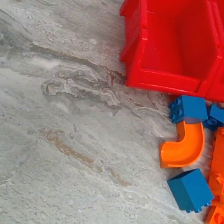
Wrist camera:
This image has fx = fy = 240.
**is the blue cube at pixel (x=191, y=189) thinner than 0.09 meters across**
yes

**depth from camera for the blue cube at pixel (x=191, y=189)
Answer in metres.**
0.284 meters

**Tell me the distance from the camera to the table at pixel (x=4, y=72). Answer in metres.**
0.296 meters

